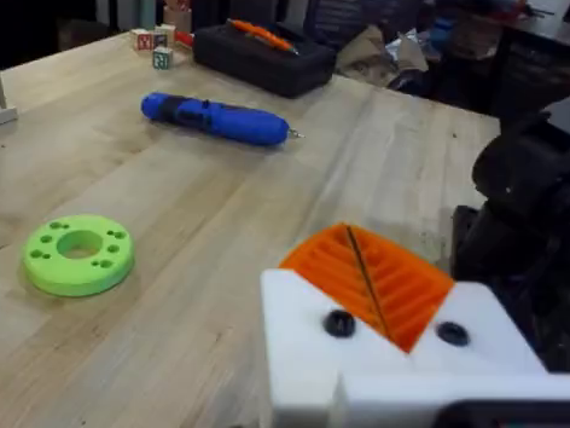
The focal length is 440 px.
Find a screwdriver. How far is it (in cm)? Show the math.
Position in the image: (215, 117)
Edges: (216, 137), (222, 103)
Apparent size = √((222 − 216)² + (137 − 103)²) = 35 px
True size ≈ 4.5 cm
Distance from the camera = focal length × true size ÷ apparent size = 440 × 4.5 ÷ 35 = 56.6 cm
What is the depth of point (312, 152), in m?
0.618
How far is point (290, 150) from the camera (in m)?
0.615
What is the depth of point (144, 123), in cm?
61.9
